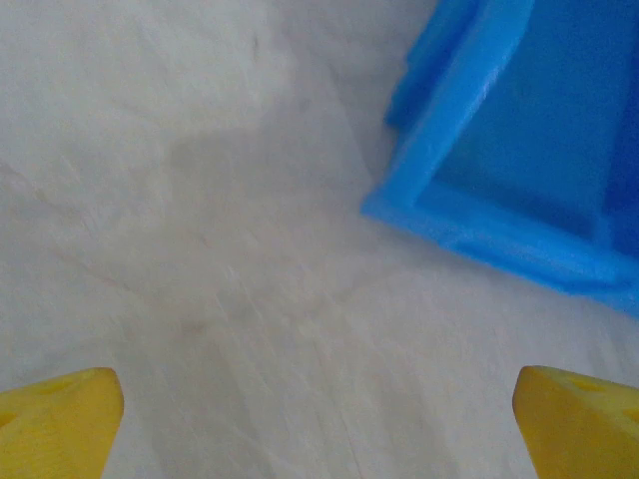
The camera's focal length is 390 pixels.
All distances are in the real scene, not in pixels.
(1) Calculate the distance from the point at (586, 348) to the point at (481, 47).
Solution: 18.9 centimetres
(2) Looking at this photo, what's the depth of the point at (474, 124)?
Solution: 22.0 centimetres
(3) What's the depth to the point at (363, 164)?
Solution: 20.8 centimetres
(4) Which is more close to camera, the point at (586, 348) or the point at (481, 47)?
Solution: the point at (481, 47)
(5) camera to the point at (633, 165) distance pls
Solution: 21.0 centimetres
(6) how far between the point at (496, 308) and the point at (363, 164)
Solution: 10.5 centimetres
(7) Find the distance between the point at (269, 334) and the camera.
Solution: 18.8 centimetres
